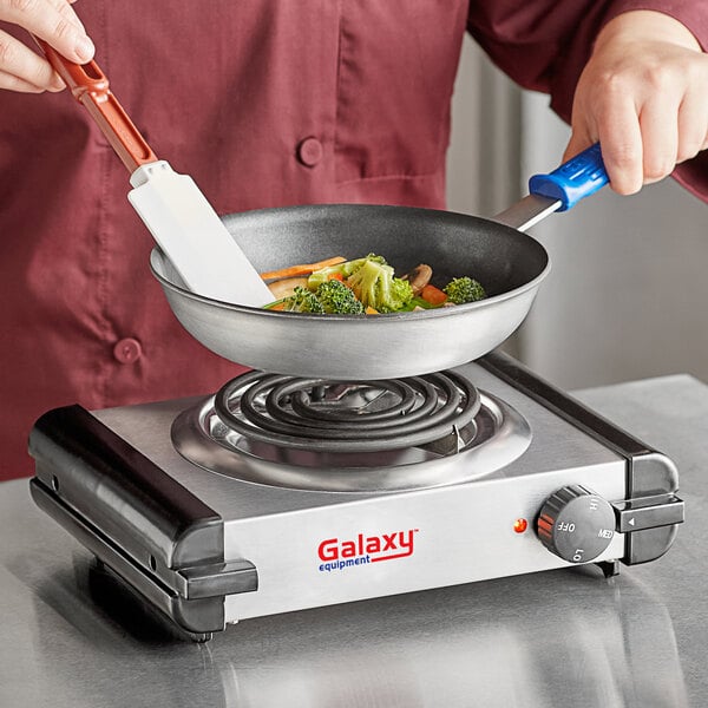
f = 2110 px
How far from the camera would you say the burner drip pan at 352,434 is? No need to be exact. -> 42in
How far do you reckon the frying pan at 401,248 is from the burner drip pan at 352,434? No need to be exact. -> 6in
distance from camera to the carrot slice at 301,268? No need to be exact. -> 46in
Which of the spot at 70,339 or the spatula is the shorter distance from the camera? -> The spatula
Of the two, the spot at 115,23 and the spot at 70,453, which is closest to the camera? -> The spot at 70,453
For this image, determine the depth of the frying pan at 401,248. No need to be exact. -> 47in
